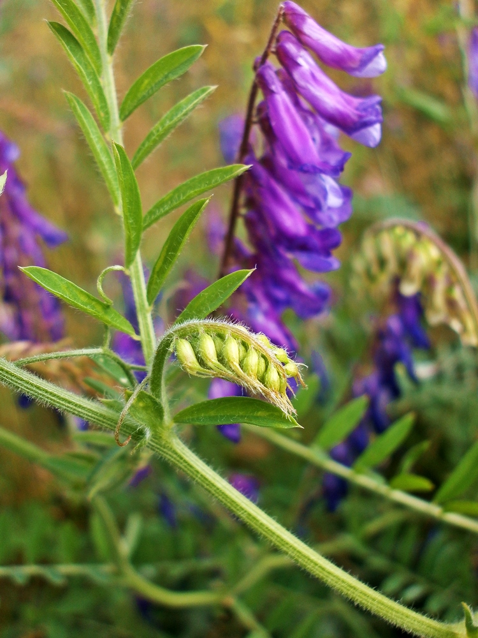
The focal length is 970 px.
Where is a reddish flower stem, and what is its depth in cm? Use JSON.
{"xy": [244, 150], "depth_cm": 16.9}
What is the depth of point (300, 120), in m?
0.163
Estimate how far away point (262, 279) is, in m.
0.183
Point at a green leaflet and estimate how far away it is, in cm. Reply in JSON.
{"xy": [236, 413], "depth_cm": 13.4}
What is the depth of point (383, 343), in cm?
22.6
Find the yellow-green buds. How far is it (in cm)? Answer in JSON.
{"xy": [236, 358], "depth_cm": 12.0}
